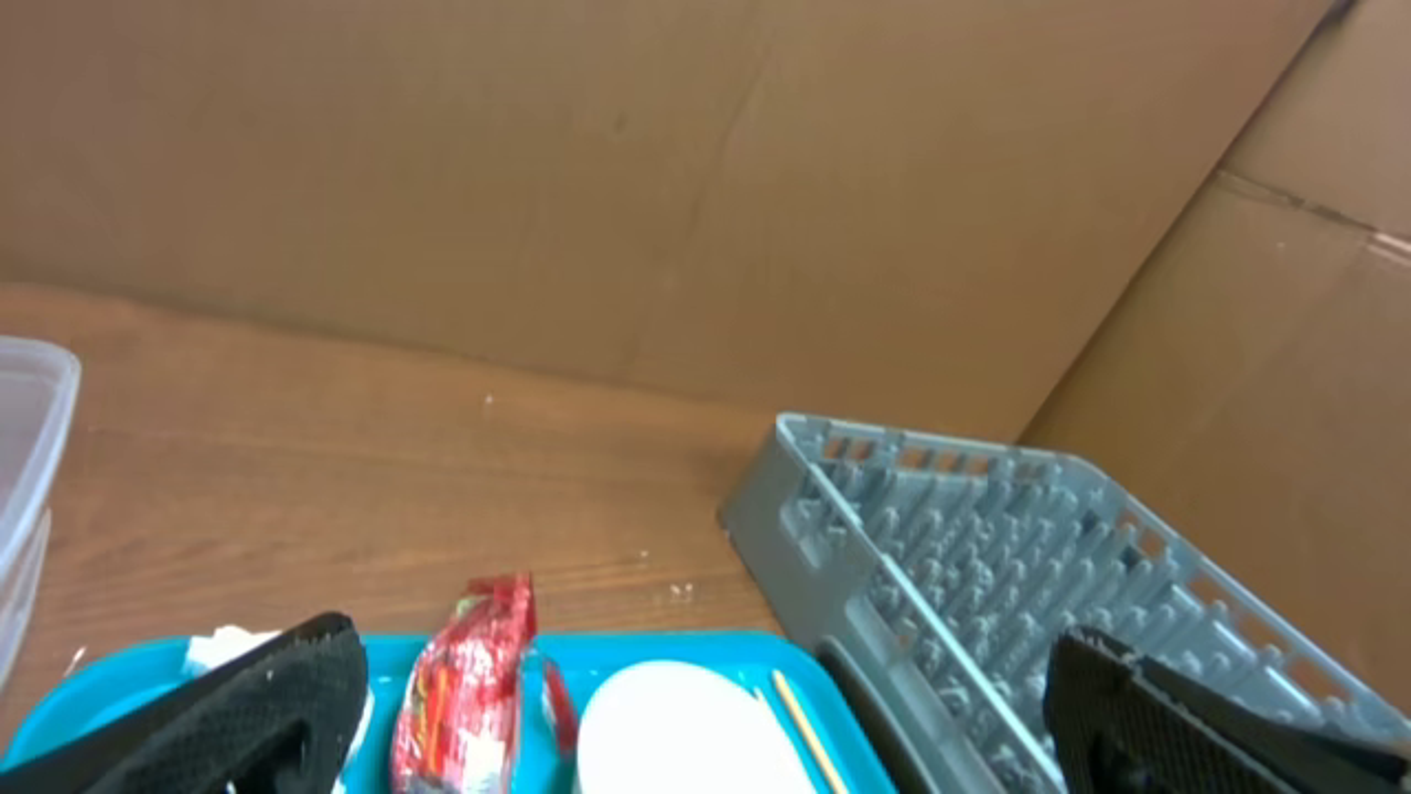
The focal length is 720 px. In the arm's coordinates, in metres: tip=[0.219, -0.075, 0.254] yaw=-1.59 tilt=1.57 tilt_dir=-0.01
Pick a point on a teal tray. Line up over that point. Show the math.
Teal tray: at (124, 680)
Where the gripper would land: below the image
Gap right in the image: about -0.157 m
Gap up in the image: about 0.148 m
Image right, in the arm's axes = (cos(yaw), sin(yaw)) = (cos(-1.59), sin(-1.59)) = (-0.019, -1.000)
Image up, in the arm's axes = (-sin(yaw), cos(yaw)) = (1.000, -0.019)
Move = gap right * image right + gap up * image up = -0.157 * (-0.019, -1.000) + 0.148 * (1.000, -0.019) = (0.151, 0.154) m
New position = tip + move = (0.219, -0.075) + (0.151, 0.154) = (0.370, 0.079) m
Distance to move = sqrt(0.151^2 + 0.154^2) = 0.216 m
Lined up before moving (within 0.02 m)? 0.216 >= 0.02, so no
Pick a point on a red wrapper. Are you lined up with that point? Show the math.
Red wrapper: at (457, 720)
Where the gripper would land: below the image
Gap right in the image: about -0.019 m
Gap up in the image: about 0.171 m
Image right, in the arm's axes = (cos(yaw), sin(yaw)) = (cos(-1.59), sin(-1.59)) = (-0.019, -1.000)
Image up, in the arm's axes = (-sin(yaw), cos(yaw)) = (1.000, -0.019)
Move = gap right * image right + gap up * image up = -0.019 * (-0.019, -1.000) + 0.171 * (1.000, -0.019) = (0.171, 0.016) m
New position = tip + move = (0.219, -0.075) + (0.171, 0.016) = (0.390, -0.059) m
Distance to move = sqrt(0.171^2 + 0.016^2) = 0.172 m
Lined up (within 0.02 m)? 0.172 >= 0.02, so no
